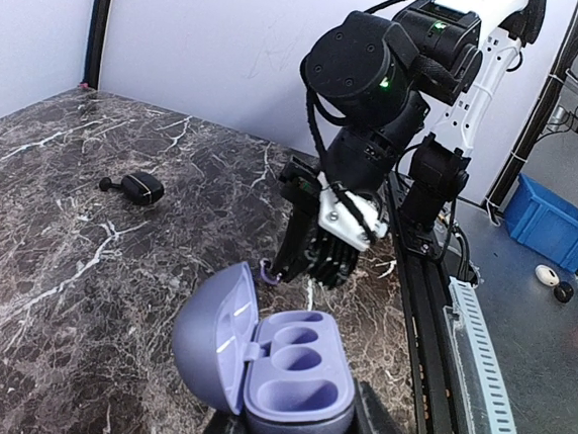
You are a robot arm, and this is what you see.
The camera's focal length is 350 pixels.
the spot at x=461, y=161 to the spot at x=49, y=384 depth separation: 10 in
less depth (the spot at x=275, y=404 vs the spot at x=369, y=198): the spot at x=275, y=404
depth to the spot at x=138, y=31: 26 in
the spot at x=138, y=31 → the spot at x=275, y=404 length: 33 in
